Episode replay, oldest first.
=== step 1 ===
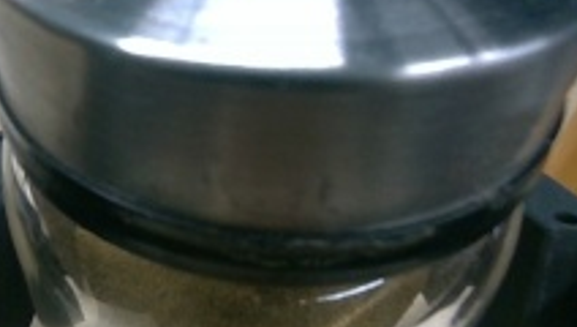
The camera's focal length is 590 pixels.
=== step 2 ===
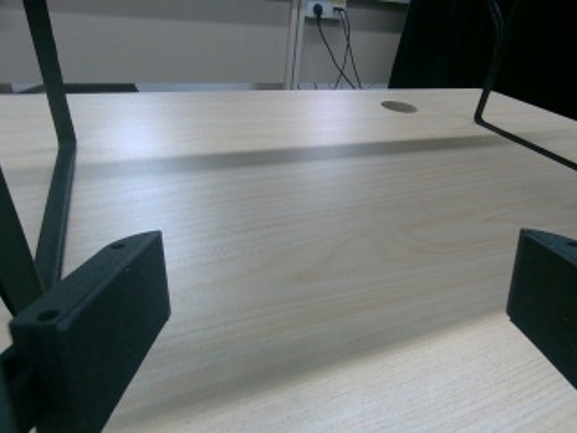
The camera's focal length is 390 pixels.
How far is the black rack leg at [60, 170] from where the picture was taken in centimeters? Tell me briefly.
Looks like 33.9cm.
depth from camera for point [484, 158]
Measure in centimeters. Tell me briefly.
47.8cm or so.
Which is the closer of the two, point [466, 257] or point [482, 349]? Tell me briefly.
It looks like point [482, 349] is nearer.
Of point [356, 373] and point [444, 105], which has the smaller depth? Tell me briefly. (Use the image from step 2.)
Closer: point [356, 373]
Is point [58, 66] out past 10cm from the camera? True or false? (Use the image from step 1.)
False
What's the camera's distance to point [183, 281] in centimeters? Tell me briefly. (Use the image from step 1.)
Close to 6.1cm.
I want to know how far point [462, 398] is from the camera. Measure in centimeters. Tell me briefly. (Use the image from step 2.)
Point [462, 398] sits about 19.1cm away.
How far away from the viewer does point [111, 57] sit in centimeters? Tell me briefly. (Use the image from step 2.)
About 153.3cm.
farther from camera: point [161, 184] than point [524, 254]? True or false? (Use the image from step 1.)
False
